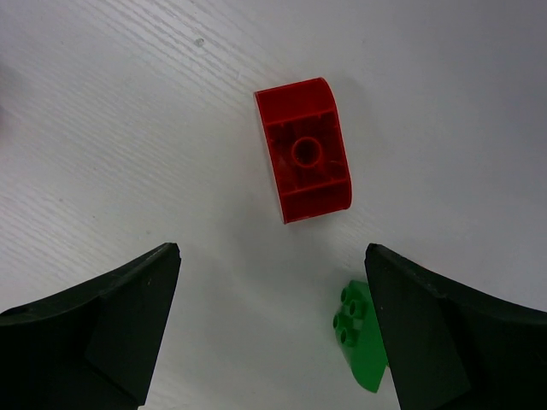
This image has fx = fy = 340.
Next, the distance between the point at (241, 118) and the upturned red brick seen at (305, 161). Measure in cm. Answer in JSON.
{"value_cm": 5}
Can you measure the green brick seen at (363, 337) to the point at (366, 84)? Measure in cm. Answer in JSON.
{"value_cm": 13}
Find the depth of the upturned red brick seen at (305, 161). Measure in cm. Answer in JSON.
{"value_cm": 14}
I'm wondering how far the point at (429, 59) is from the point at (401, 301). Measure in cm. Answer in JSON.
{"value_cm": 14}
